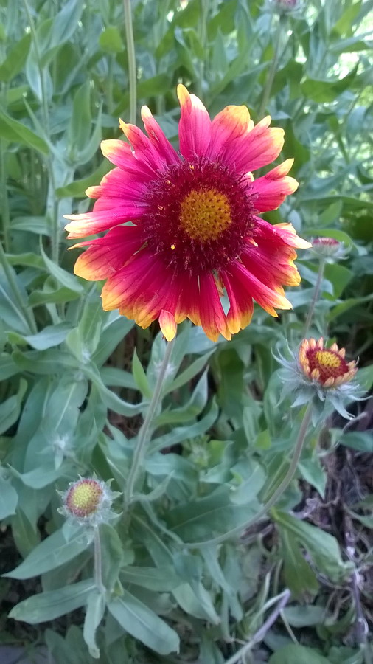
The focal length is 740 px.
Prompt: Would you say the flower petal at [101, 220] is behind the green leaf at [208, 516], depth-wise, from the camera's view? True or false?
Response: false

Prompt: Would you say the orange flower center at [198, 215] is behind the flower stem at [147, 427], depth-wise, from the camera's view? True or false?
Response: false

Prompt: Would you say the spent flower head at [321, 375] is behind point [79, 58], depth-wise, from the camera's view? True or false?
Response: false

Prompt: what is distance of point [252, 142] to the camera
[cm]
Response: about 23.5 centimetres

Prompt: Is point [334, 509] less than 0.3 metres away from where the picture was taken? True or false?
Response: false

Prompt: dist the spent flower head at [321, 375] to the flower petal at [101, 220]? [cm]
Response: about 9.0 centimetres

